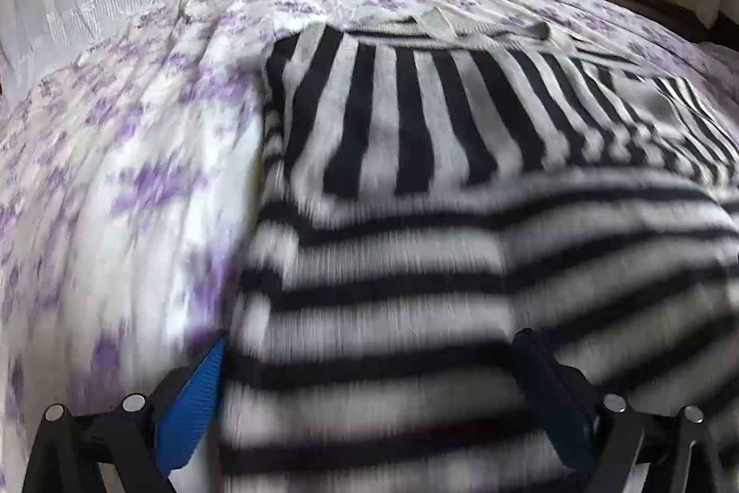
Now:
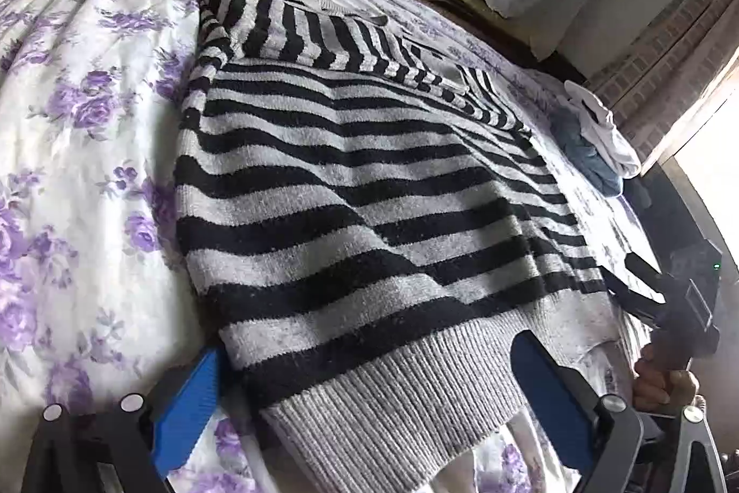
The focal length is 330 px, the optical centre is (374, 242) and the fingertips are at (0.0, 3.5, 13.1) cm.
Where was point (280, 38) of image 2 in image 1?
[387, 155]
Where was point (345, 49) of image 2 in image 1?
[510, 132]
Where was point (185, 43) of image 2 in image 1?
[229, 217]
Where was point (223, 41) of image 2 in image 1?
[282, 208]
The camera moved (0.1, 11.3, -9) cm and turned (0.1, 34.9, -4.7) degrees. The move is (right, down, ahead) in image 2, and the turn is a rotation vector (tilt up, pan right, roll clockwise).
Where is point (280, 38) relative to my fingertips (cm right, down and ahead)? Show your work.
Same point in image 1: (387, 155)
Lens distortion: too large to triangulate
Depth ~ 19.8 cm
Right of the camera ~ -6.8 cm
Down from the camera ~ -14.7 cm
Offset = (right, down, depth) - fingertips = (-6.8, -14.7, 19.8) - (0.0, 3.5, 13.1) = (-6.8, -18.2, 6.7) cm
Is that point where the fingertips would close? no
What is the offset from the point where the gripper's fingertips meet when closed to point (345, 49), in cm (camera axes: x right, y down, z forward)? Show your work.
Same point in image 1: (510, 132)
Lens distortion: too large to triangulate
Depth ~ 24.7 cm
Right of the camera ~ -2.5 cm
Down from the camera ~ -16.5 cm
Offset = (right, down, depth) - fingertips = (-2.5, -16.5, 24.7) - (0.0, 3.5, 13.1) = (-2.5, -20.0, 11.6) cm
Is that point where the fingertips would close? no
